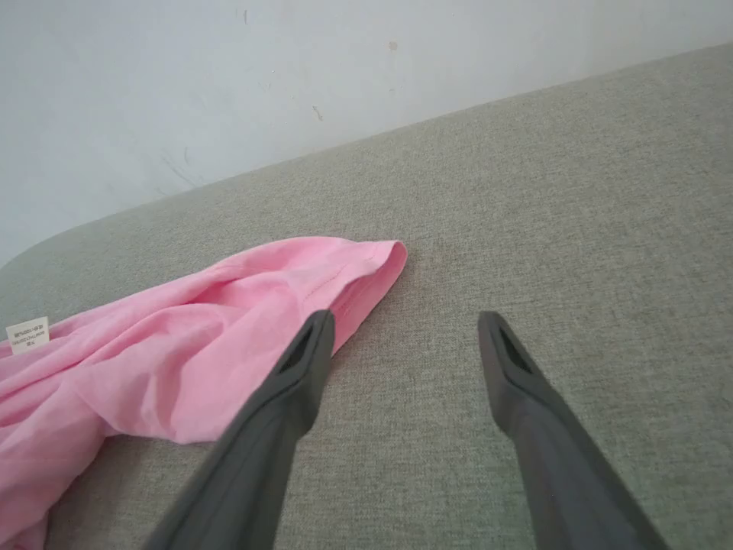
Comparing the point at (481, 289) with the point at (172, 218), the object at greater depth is the point at (172, 218).
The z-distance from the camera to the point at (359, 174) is 312 mm.
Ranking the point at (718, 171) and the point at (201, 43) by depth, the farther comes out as the point at (201, 43).
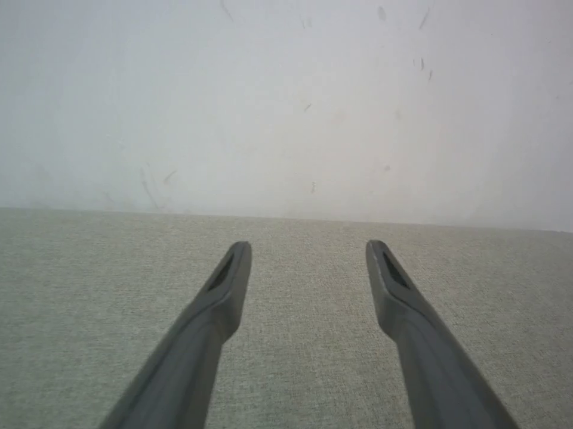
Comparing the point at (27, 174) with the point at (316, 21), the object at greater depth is the point at (27, 174).
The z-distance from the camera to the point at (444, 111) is 455 mm.
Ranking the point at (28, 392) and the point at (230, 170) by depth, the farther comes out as the point at (230, 170).
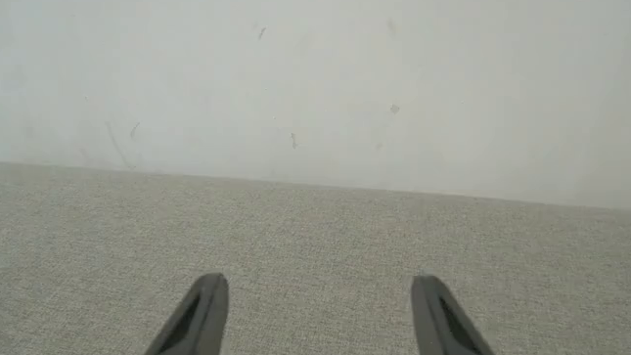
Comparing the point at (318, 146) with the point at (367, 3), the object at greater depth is the point at (318, 146).
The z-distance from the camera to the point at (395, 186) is 606 mm.
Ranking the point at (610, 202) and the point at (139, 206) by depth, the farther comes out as the point at (610, 202).
